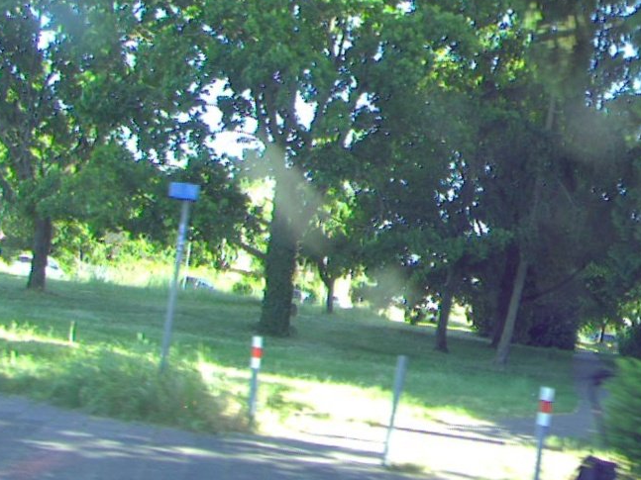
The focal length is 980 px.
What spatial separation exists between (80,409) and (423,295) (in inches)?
1409

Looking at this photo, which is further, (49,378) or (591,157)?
(591,157)

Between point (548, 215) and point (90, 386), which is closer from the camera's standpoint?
point (90, 386)

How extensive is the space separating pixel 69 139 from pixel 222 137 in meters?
8.04

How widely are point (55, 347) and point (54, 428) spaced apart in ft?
22.9

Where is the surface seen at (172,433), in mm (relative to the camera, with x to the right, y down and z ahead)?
(-1315, 1734, 9314)

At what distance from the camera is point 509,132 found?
30.8 meters

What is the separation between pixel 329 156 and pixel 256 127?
618 centimetres

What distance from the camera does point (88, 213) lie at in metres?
23.6

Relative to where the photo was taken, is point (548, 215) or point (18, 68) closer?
point (548, 215)

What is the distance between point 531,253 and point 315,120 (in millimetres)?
7249

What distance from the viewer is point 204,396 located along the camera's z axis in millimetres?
9877

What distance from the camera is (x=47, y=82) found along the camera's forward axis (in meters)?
36.6

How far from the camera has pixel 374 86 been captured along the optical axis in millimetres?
25804

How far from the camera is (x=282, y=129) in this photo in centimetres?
3292

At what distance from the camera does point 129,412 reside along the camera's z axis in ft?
32.4

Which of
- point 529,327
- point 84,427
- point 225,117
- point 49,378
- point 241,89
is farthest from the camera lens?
point 529,327

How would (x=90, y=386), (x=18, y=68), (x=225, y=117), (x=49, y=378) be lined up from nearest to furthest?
1. (x=90, y=386)
2. (x=49, y=378)
3. (x=225, y=117)
4. (x=18, y=68)

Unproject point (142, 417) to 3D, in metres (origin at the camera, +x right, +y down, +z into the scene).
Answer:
(-1.68, 1.66, 9.85)

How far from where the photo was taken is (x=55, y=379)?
11.4 m

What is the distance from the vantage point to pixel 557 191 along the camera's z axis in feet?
96.7

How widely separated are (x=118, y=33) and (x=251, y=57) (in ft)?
22.2

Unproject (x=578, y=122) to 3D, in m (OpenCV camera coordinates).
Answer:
(7.75, -3.46, 28.78)
